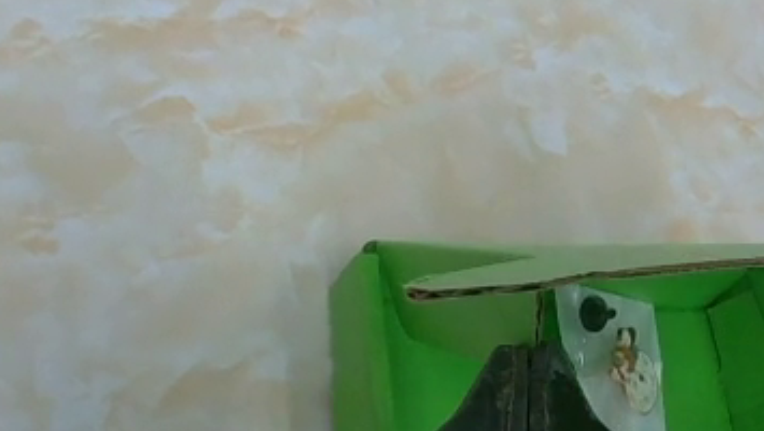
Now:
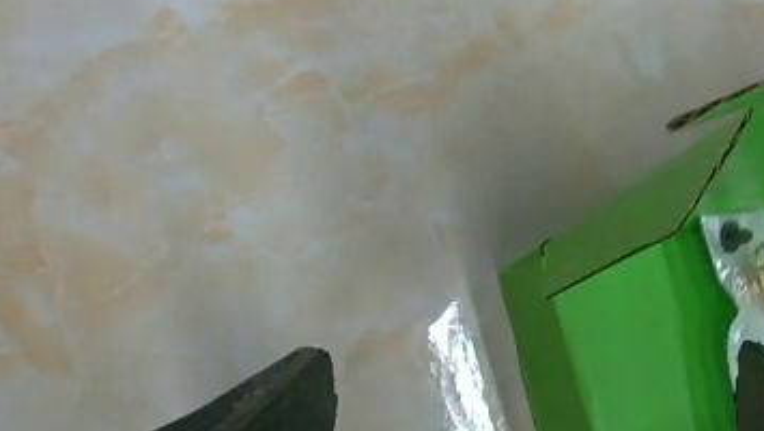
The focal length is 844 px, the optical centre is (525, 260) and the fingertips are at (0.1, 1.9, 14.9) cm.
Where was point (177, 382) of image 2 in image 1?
out of view
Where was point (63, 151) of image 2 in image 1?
out of view
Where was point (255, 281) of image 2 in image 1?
[72, 297]
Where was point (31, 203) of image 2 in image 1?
out of view
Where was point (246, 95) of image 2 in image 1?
[102, 111]
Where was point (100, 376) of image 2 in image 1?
out of view
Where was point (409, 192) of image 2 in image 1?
[268, 229]
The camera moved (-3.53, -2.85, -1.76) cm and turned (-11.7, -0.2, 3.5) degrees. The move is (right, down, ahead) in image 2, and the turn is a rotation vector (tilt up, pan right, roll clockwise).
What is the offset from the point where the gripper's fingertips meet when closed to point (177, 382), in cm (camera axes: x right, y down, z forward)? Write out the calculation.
Same point in image 1: out of view, so can't triangulate
Estimated depth ≈ 19.1 cm
Right of the camera = (x - centre x) × depth / focal length = (177 - 525) × 19.1 / 844 = -7.9 cm
Down from the camera = (y - centre y) × depth / focal length = (382 - 260) × 19.1 / 844 = 2.8 cm
From the fingertips = (right, down, depth) - fingertips = (-7.9, 2.8, 19.1) - (0.1, 1.9, 14.9) = (-8.0, 0.9, 4.2) cm
Between the fingers? no
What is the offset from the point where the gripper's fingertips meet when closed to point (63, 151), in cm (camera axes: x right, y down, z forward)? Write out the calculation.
Same point in image 1: out of view, so can't triangulate
Estimated depth ≈ 18.8 cm
Right of the camera = (x - centre x) × depth / focal length = (63 - 525) × 18.8 / 844 = -10.3 cm
Down from the camera = (y - centre y) × depth / focal length = (151 - 260) × 18.8 / 844 = -2.4 cm
From the fingertips = (right, down, depth) - fingertips = (-10.3, -2.4, 18.8) - (0.1, 1.9, 14.9) = (-10.4, -4.3, 3.9) cm
Between the fingers? no
